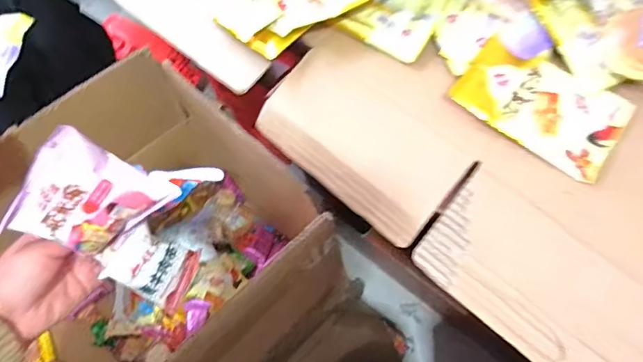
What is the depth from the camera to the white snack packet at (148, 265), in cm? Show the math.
Edges: (116, 241), (189, 283)
Physical span across the view ≈ 8.5 cm
Span in the image = √((189 − 116)² + (283 − 241)²) = 84 px
Focal length ≈ 460 px
Depth = focal length × physical span / span in the image = 460 × 8.5 / 84 = 46.5 cm
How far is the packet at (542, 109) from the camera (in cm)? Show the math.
Edges: (471, 65), (615, 146)
Physical span across the view ≈ 16.2 cm
Span in the image = √((615 − 471)² + (146 − 65)²) = 165 px
Depth = focal length × physical span / span in the image = 460 × 16.2 / 165 = 45.2 cm
